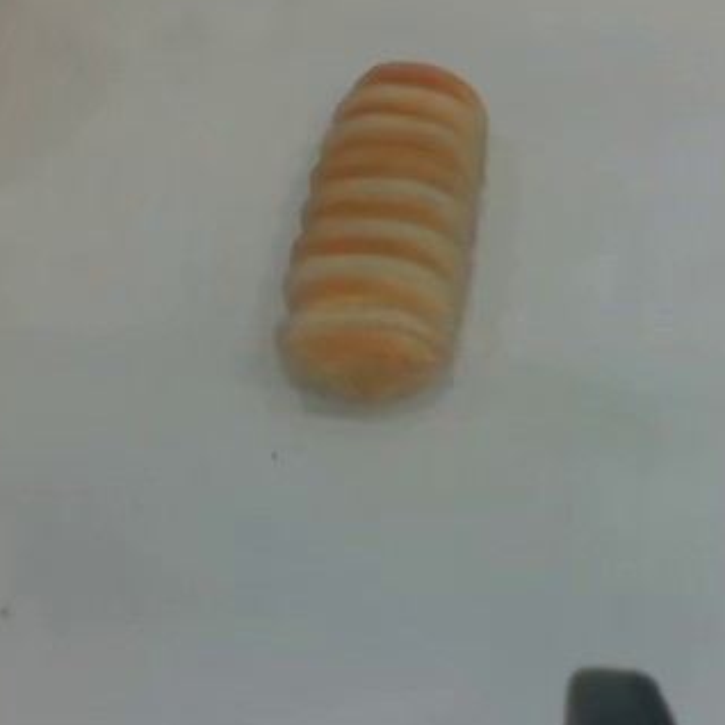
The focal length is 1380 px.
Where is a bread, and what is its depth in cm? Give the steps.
Location: (386, 231)
Edge pixels: (354, 406), (416, 65)
Span in the image = √((416 - 354)² + (406 - 65)²) = 347 px
Physical span ≈ 13.5 cm
Distance = focal length · physical span / span in the image = 1380 · 13.5 / 347 = 53.7 cm
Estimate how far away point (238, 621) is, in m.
0.458
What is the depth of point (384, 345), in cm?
47.4
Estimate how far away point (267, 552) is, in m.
0.471
